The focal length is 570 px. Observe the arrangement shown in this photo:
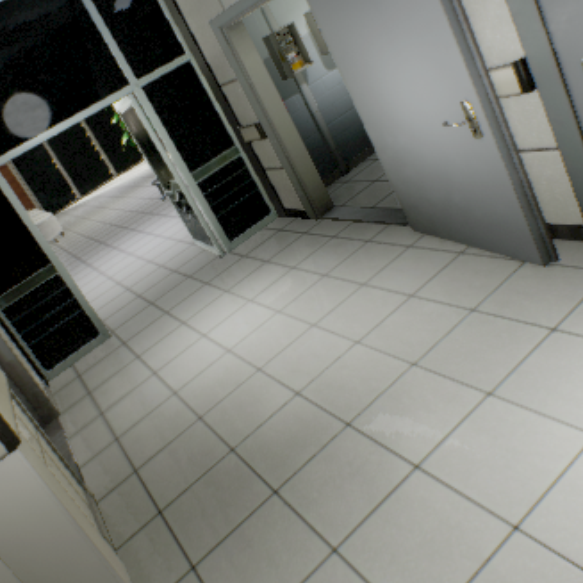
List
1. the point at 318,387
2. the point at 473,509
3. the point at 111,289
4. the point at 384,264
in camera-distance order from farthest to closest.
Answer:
the point at 111,289
the point at 384,264
the point at 318,387
the point at 473,509

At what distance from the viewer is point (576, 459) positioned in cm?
235

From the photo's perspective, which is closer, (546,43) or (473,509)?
(473,509)

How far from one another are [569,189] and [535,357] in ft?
3.52

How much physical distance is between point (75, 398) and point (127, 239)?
4808mm

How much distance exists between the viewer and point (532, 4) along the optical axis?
2740mm

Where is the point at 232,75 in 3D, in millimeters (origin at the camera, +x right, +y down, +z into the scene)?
(-591, -2137, 5372)

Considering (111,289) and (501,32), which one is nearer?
(501,32)

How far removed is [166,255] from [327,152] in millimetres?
2471

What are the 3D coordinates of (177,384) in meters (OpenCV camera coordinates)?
(-0.87, 0.66, 4.27)

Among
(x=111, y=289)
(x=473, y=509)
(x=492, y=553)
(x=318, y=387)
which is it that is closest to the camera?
(x=492, y=553)

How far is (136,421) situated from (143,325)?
1674 millimetres

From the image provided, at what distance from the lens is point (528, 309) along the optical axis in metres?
3.20

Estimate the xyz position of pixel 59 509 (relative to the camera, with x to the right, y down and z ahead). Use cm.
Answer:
(-99, 91, 245)

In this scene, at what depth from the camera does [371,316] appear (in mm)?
3841

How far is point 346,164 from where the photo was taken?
6.70 metres

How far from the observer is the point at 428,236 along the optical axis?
4420 millimetres

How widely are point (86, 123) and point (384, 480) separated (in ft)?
57.6

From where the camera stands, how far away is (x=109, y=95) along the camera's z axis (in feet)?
17.6

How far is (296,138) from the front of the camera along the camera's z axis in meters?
5.49

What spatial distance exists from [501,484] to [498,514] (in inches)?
5.4

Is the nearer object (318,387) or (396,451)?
(396,451)

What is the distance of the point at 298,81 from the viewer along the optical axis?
20.2 ft
